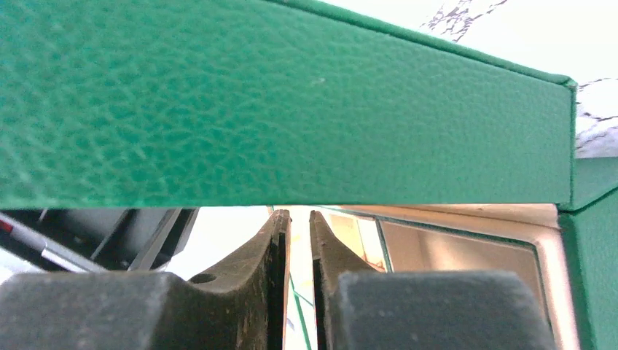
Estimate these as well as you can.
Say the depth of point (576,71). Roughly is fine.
Its depth is about 11 centimeters.
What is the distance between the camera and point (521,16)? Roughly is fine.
Roughly 12 centimeters from the viewpoint.
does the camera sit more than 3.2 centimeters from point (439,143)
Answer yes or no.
Yes.
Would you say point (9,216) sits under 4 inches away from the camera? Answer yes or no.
No.
